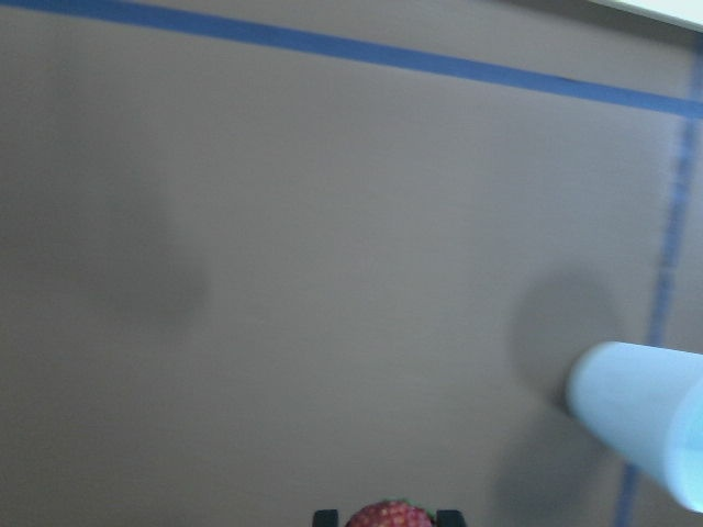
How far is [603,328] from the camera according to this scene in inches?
12.79

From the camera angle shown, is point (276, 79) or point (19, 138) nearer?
point (19, 138)

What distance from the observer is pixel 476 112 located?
0.914 feet

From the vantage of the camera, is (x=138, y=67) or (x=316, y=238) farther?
(x=316, y=238)

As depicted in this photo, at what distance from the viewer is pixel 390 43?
259 millimetres

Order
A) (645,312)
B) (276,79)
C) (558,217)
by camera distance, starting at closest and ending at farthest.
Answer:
1. (276,79)
2. (558,217)
3. (645,312)

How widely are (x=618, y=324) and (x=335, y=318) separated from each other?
19.1cm

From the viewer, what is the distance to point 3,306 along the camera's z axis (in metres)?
0.219

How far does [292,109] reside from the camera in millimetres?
247

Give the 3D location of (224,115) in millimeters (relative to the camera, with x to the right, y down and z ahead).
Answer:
(-59, -70, 238)

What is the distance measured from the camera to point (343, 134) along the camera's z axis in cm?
25.7

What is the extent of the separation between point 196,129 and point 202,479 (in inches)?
6.73

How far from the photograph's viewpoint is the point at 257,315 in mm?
254

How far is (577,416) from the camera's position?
1.051 ft

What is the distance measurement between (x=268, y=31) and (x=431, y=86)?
0.087 m

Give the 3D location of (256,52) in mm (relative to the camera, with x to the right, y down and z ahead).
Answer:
(-45, -100, 239)

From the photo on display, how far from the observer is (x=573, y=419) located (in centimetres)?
32.6

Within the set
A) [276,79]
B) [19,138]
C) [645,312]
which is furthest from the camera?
[645,312]

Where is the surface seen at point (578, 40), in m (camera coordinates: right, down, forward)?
(0.130, -0.130, 0.293)

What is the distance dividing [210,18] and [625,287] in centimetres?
28.7

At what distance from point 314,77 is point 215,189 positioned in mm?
73

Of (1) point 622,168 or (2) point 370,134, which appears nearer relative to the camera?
(2) point 370,134

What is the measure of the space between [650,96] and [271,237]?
0.250 meters
